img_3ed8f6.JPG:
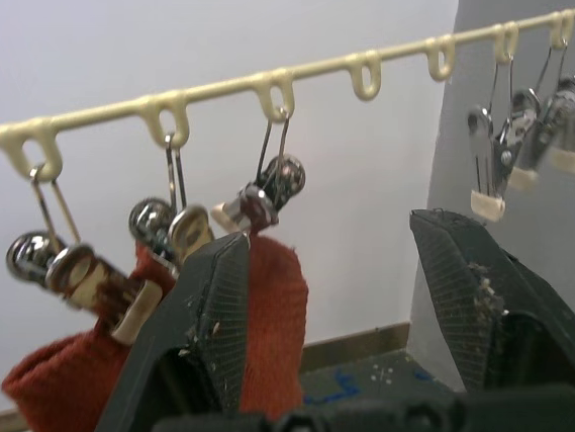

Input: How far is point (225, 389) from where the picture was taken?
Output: 7.3 centimetres
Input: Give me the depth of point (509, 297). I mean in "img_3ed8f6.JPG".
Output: 6.4 centimetres
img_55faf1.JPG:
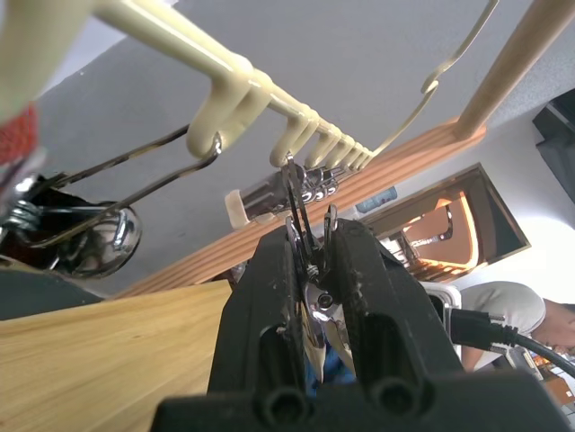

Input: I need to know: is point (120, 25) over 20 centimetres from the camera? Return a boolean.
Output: false
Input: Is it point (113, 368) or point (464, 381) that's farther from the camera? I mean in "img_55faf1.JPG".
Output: point (113, 368)
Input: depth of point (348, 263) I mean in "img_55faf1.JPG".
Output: 7.6 centimetres
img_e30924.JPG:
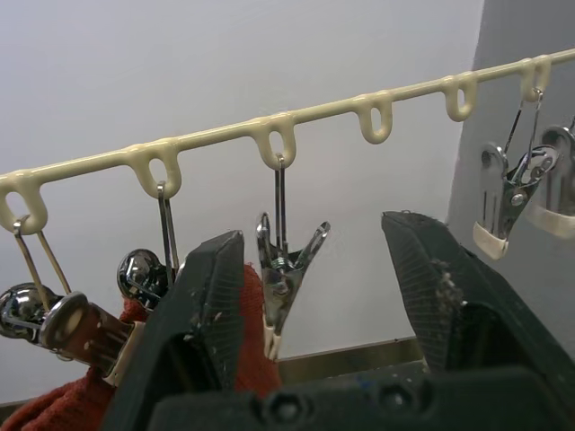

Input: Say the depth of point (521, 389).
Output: 5.0 centimetres
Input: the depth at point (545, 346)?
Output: 6.0 centimetres
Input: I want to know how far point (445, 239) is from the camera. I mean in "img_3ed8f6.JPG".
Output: 8.1 centimetres
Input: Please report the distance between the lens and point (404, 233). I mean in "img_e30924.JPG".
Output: 9.0 centimetres
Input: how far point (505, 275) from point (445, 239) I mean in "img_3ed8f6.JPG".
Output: 1.5 centimetres
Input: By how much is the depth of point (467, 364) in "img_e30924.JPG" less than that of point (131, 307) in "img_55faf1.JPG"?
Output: 30.5 centimetres
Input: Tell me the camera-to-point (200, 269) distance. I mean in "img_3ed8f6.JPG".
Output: 8.2 centimetres
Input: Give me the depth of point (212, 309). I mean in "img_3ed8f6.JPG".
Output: 7.3 centimetres
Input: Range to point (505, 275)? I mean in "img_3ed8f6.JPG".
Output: 6.8 centimetres
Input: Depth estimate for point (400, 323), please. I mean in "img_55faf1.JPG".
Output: 6.1 centimetres
